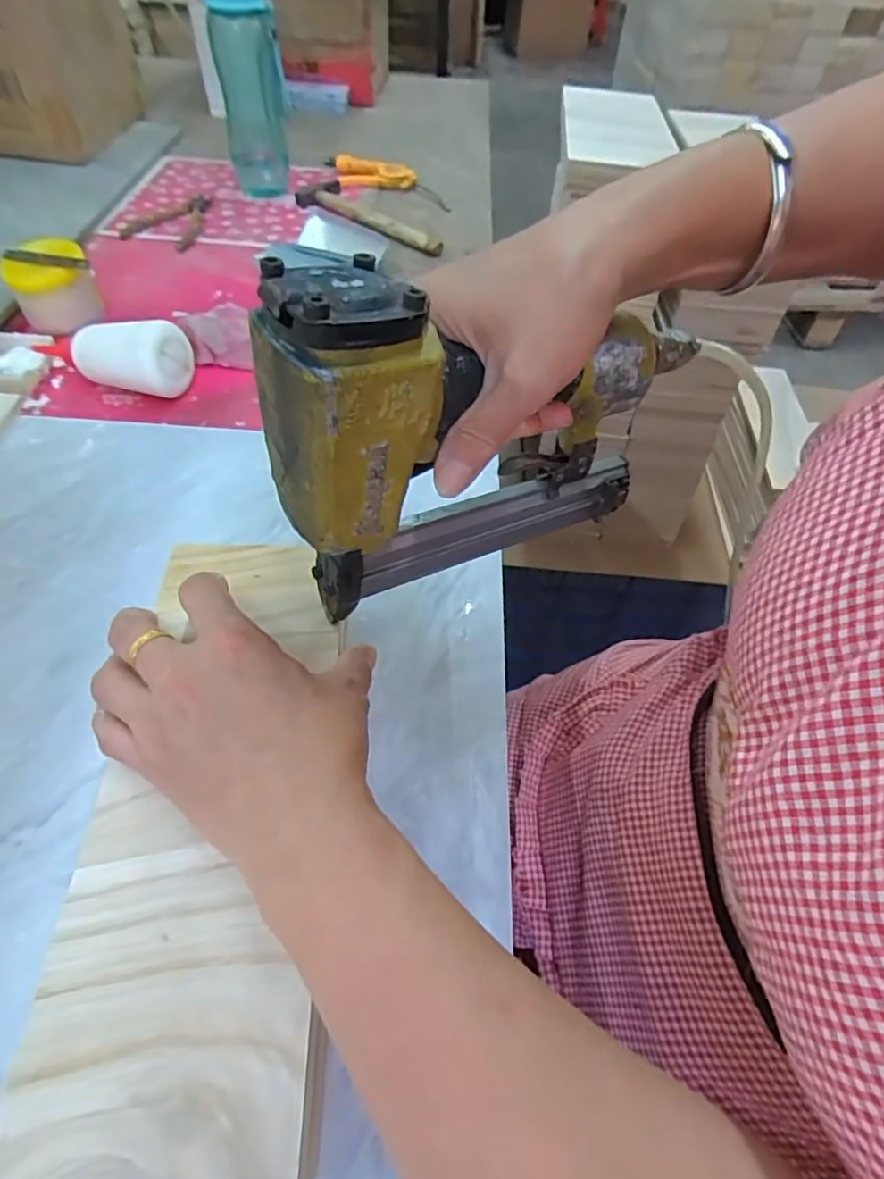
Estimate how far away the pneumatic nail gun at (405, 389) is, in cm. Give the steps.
Opposite edges: (251, 347), (699, 347)
Real span ≈ 21.3 cm
Span in the image = 699 - 251 = 448 px
Focal length ≈ 590 px
Depth = focal length · real span / span in the image = 590 · 21.3 / 448 = 28.1 cm
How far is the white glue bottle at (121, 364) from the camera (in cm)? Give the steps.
Opposite edges: (66, 342), (196, 370)
Real span ≈ 12.3 cm
Span in the image = √((196 - 66)² + (370 - 342)²) = 133 px
Depth = focal length · real span / span in the image = 590 · 12.3 / 133 = 54.6 cm
